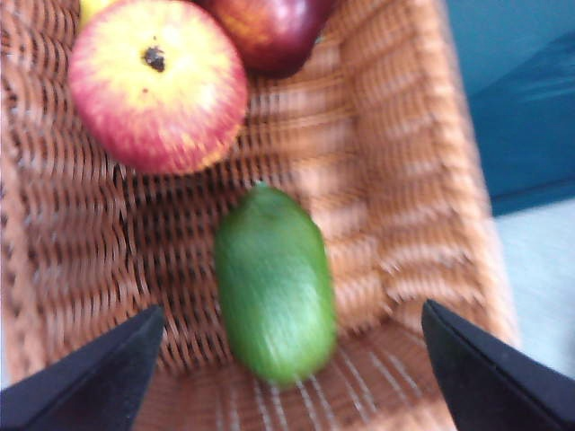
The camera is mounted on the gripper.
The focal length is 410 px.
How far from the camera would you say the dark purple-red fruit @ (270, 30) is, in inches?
around 7.0 in
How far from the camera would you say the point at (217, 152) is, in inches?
around 6.9 in
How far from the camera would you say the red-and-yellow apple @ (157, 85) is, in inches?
around 5.9 in
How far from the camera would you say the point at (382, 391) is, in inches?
around 7.1 in
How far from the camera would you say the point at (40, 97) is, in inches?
around 6.9 in
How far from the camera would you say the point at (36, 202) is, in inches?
around 6.4 in
